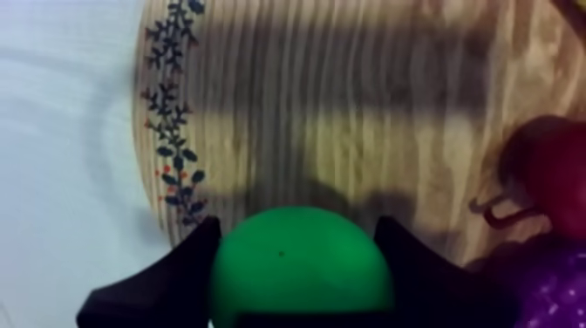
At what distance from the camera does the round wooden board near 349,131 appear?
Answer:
152 mm
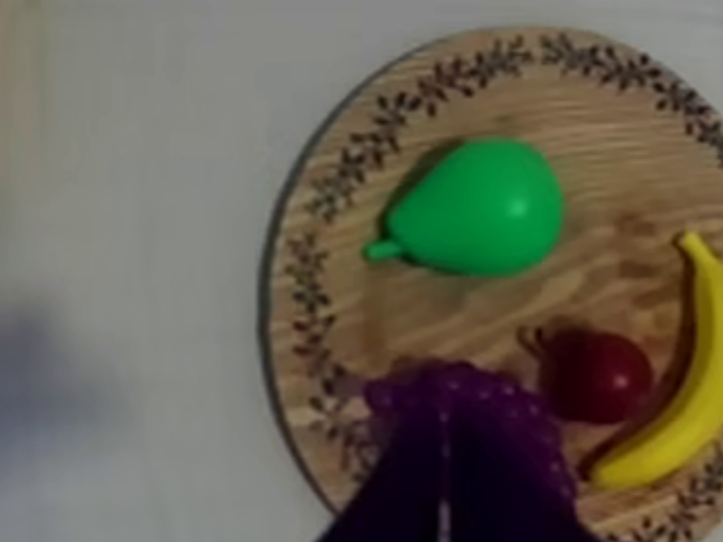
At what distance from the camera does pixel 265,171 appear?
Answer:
450 mm
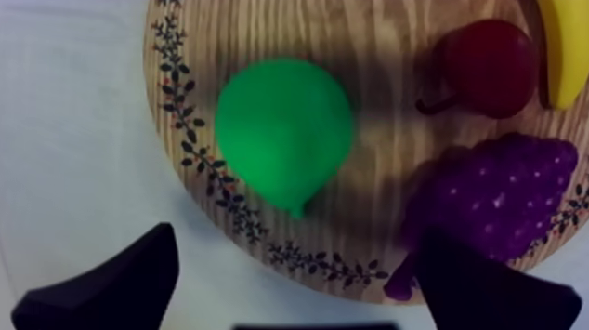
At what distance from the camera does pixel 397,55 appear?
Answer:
197 mm
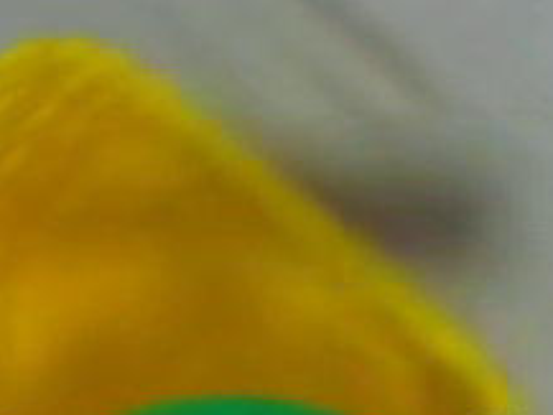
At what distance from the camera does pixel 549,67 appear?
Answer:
346 mm
